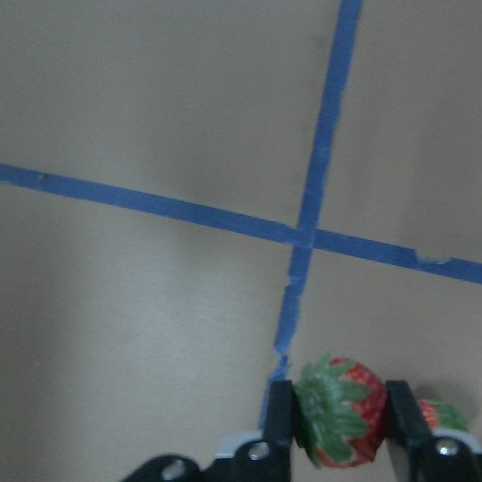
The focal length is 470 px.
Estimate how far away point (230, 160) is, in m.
0.227
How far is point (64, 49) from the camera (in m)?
0.227
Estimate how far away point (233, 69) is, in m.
0.220
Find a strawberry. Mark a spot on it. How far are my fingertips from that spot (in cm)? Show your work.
Where the fingertips would meet: at (339, 410), depth ~ 16.0 cm
Strawberry: at (340, 396), depth ~ 13.4 cm
Forward = object depth - fingertip depth = 13.4 - 16.0 = -2.6 cm
Right of the fingertips ~ -0.2 cm
Down from the fingertips ~ -1.4 cm
Distance = sqrt(forward**2 + right**2 + down**2) = sqrt((-2.6)**2 + (-0.2)**2 + (-1.4)**2) = 3.0 cm
